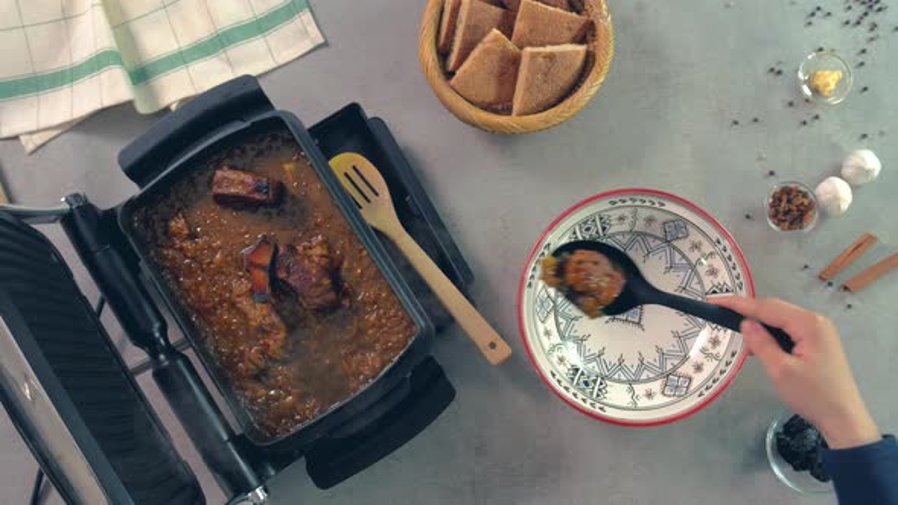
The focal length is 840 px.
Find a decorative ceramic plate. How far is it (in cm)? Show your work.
Pixel: (640, 338)
Edge pixels: (606, 420), (670, 195)
Span in the image = √((670 - 606)² + (420 - 195)²) = 234 px
True span ≈ 25.8 cm
Depth = focal length × true span / span in the image = 840 × 25.8 / 234 = 92.6 cm
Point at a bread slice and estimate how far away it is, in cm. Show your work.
Pixel: (489, 72)
Edge pixels: (474, 104), (507, 38)
Span in the image = √((507 - 474)² + (104 - 38)²) = 74 px
True span ≈ 8.0 cm
Depth = focal length × true span / span in the image = 840 × 8.0 / 74 = 90.8 cm
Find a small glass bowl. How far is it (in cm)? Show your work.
Pixel: (786, 467)
Edge pixels: (767, 428), (812, 495)
Span in the image = √((812 - 767)² + (495 - 428)²) = 81 px
True span ≈ 9.3 cm
Depth = focal length × true span / span in the image = 840 × 9.3 / 81 = 96.4 cm
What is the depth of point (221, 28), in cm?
100.7
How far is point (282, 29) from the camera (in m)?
1.016
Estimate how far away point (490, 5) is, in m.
0.933
